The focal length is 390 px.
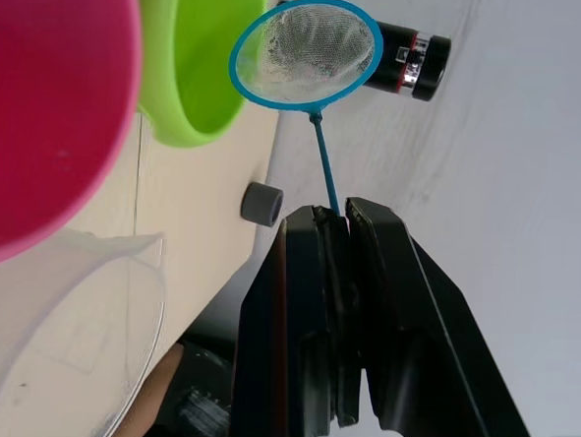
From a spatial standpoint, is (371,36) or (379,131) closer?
(371,36)

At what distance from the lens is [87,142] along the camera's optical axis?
0.15 meters

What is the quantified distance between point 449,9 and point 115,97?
559 mm

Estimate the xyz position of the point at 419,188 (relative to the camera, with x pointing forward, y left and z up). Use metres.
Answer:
(0.650, -0.217, 0.051)

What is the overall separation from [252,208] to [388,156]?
245 millimetres

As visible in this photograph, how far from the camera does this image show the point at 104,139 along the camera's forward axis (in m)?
0.15

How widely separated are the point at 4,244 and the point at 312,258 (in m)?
0.10

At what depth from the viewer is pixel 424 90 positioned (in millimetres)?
437

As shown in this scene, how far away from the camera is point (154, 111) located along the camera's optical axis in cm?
19.2

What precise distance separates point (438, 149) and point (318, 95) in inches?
19.62

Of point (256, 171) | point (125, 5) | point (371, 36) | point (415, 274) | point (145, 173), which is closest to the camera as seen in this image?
point (415, 274)

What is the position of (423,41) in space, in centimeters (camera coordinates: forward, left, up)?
(41.9, -14.5, 19.3)

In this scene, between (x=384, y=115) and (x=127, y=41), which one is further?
(x=384, y=115)

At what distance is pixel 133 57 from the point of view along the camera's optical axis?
0.474ft

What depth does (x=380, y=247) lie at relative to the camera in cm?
6.7

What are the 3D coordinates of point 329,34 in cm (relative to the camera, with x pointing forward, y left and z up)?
(18.8, -1.9, 9.0)

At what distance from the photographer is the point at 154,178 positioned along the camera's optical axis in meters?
0.33

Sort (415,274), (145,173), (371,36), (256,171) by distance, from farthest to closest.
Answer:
(256,171)
(145,173)
(371,36)
(415,274)

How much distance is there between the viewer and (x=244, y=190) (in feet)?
1.91

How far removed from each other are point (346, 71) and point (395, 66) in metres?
0.28

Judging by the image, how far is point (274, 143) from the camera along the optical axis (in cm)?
65.9
